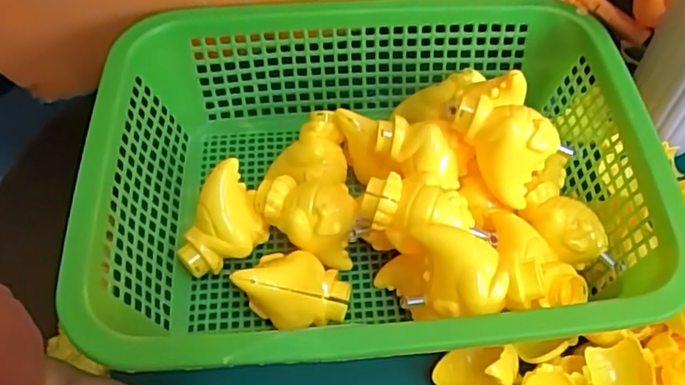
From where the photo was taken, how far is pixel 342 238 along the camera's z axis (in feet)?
1.32

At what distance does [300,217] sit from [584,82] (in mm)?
233

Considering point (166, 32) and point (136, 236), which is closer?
point (136, 236)

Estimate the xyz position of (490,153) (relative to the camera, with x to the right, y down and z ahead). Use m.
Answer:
(0.094, -0.025, 0.382)

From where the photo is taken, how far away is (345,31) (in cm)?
45.4

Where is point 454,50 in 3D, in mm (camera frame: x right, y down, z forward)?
(87, -110, 470)

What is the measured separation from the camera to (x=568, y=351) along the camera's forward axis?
37.8 cm

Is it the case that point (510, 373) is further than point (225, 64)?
No

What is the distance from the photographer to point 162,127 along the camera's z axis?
44.9 cm

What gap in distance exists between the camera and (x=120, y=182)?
1.270 ft

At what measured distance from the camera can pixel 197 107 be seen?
0.49m

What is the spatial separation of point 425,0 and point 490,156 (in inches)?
5.33

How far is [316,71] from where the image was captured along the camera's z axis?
479 millimetres

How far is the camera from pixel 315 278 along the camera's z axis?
381 millimetres

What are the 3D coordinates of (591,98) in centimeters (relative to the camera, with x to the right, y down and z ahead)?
(21.4, -8.1, 51.4)

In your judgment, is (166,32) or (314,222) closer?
(314,222)

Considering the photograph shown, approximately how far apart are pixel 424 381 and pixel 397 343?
87 millimetres

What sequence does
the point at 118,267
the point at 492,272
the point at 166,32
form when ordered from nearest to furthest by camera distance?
the point at 492,272 < the point at 118,267 < the point at 166,32

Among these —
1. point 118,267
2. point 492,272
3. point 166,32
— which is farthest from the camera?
point 166,32

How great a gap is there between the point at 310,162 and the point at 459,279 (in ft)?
0.49

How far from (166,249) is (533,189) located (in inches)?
9.85

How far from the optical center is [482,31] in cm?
45.8

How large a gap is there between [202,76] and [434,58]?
0.585ft
